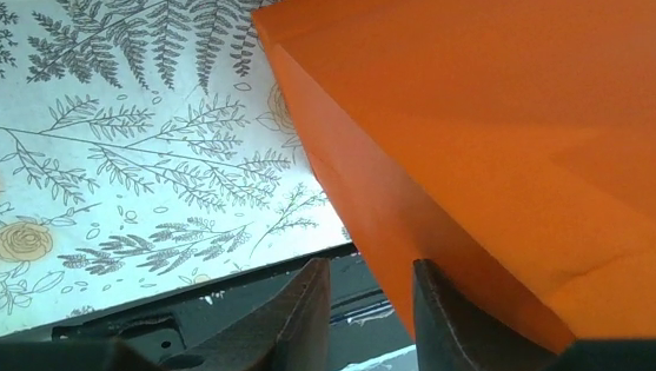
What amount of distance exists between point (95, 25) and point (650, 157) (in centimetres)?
25.0

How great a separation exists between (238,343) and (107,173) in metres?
0.240

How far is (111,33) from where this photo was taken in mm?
263

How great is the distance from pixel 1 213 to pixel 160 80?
0.367ft

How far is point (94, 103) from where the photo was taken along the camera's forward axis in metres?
0.276

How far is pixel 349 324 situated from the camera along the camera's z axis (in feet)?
1.338

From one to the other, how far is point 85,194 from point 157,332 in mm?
113

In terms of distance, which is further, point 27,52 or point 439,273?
point 27,52

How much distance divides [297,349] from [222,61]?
0.225m

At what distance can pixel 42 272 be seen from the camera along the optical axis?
0.312 metres

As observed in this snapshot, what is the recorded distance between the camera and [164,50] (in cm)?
27.4

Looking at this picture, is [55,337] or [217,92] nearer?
[217,92]

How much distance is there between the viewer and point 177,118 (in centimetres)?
29.3

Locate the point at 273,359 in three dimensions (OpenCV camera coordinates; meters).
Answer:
(-0.008, 0.026, 0.075)

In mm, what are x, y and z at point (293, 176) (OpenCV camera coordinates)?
(-21, -6, 333)

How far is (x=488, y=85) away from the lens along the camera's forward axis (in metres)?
0.144

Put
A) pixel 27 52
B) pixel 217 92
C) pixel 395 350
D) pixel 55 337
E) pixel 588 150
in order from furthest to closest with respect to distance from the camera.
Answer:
pixel 395 350, pixel 55 337, pixel 217 92, pixel 27 52, pixel 588 150

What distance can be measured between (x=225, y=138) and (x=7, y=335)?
180 millimetres

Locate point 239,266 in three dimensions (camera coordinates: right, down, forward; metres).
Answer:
(-0.059, 0.056, 0.353)

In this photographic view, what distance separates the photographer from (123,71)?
0.273 meters

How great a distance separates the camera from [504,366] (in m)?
0.068

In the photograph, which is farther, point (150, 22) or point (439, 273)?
point (150, 22)

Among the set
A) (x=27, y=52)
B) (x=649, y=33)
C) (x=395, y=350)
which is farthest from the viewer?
(x=395, y=350)
